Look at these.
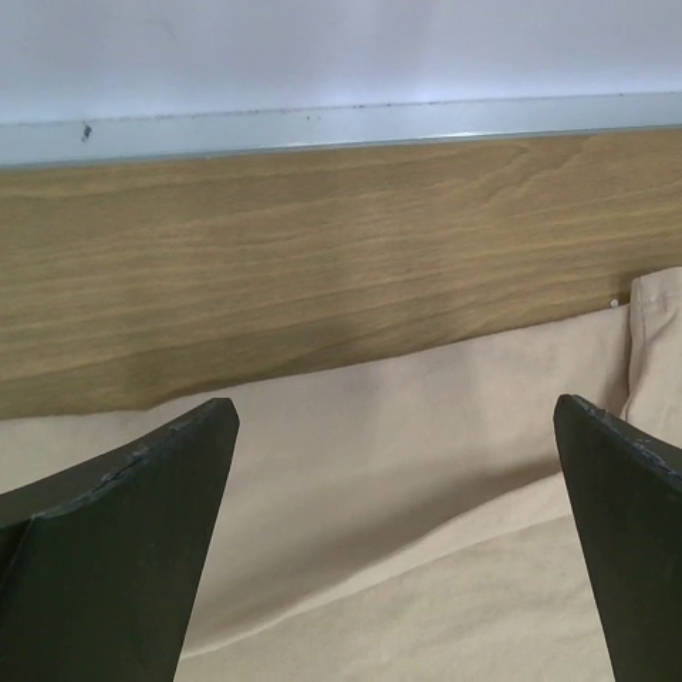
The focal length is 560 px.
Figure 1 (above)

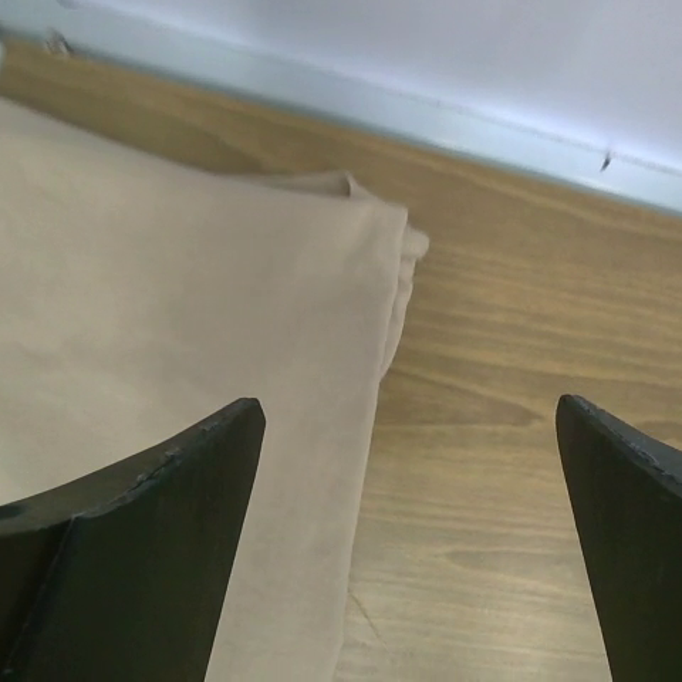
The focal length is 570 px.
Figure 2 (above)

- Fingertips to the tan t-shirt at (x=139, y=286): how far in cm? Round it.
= 14
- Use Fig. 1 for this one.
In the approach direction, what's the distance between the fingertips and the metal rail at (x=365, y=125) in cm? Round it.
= 20
